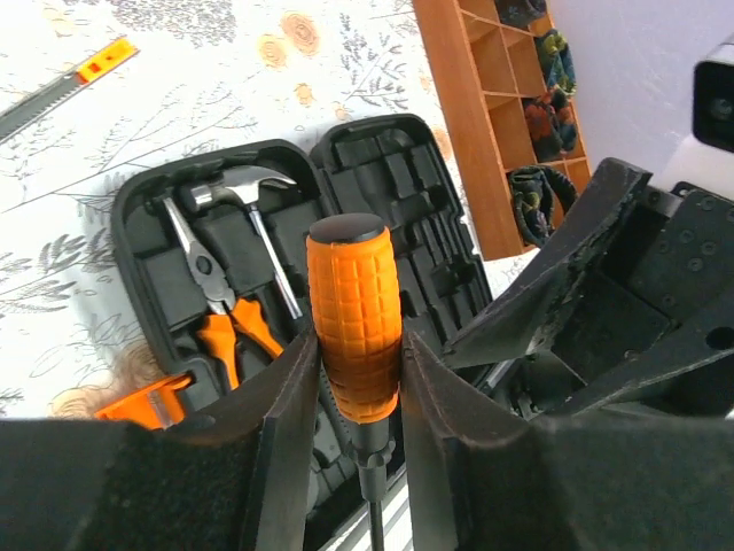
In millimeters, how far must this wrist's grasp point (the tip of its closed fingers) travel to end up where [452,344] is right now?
57

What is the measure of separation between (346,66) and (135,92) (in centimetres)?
19.3

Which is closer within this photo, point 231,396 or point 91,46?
point 231,396

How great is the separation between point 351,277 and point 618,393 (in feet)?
0.353

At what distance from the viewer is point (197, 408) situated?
23.9cm

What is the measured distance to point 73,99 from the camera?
0.246m

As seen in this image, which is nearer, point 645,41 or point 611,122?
point 645,41

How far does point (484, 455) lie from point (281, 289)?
0.262 m

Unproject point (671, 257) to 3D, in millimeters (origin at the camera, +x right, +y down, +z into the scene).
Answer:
(127, -10, 186)

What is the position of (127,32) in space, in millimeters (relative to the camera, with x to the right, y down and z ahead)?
(-149, -153, 272)

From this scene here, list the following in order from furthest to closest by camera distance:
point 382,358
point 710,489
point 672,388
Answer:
point 672,388, point 382,358, point 710,489

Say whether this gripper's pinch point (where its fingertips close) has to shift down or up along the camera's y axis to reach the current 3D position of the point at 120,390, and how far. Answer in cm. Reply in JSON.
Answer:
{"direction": "down", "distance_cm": 4.1}

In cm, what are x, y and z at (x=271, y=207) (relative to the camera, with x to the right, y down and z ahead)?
(-6.6, -4.9, 29.6)

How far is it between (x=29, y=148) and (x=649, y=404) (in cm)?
31.5

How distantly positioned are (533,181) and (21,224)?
1.392ft

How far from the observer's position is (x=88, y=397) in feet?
0.762

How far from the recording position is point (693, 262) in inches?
7.06

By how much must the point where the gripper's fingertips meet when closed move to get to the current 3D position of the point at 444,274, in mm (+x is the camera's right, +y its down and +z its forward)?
(73, -25, 267)

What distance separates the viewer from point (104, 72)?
0.254 meters

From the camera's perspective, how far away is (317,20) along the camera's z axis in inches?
15.00

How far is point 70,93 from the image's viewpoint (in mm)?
243

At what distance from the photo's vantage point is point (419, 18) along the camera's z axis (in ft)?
1.575

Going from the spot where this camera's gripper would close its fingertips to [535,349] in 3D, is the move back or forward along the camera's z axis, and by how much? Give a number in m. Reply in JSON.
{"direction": "forward", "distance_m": 0.072}

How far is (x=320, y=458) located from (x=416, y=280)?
6.43 inches

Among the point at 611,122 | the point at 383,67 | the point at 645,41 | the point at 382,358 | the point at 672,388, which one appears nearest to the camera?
the point at 382,358

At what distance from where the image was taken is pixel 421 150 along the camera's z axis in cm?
41.1
